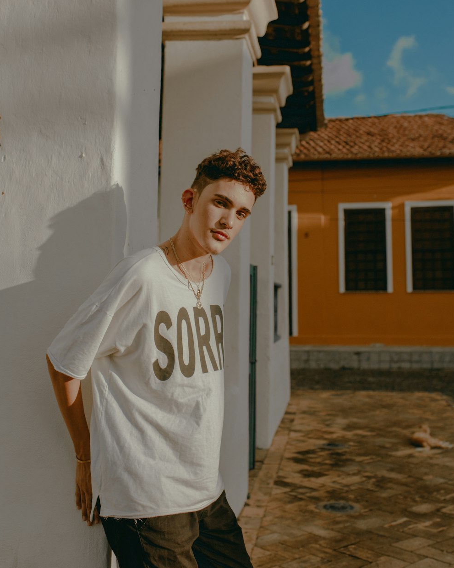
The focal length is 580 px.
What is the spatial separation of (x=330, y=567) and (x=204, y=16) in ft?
11.7

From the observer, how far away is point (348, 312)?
16.1 metres

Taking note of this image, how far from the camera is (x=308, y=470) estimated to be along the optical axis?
5.33m

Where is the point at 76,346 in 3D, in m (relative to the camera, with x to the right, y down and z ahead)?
(-0.40, 0.16, 1.52)

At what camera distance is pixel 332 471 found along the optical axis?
5.30 m

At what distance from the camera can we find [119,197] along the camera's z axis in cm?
187

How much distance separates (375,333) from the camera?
52.5 feet

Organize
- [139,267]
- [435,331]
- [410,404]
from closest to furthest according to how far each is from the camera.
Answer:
[139,267] → [410,404] → [435,331]

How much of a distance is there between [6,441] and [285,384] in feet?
22.2

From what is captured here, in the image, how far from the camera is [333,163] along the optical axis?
16393 millimetres

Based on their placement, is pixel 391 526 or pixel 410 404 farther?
pixel 410 404

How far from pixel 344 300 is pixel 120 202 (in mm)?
14817

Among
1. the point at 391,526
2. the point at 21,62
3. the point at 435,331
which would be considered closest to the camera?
the point at 21,62

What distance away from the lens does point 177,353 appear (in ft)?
5.37

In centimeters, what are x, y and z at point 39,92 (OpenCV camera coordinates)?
(-61, -62, 188)

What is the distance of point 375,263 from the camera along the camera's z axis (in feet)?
53.9

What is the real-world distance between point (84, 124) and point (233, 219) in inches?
22.8

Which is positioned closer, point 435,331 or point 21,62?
point 21,62

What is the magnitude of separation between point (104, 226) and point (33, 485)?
85cm

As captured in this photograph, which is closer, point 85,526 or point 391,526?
point 85,526

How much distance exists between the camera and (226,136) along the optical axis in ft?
12.9

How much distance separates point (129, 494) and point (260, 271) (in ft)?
15.1

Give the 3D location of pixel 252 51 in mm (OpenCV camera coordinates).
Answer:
(186, -1684, 4208)
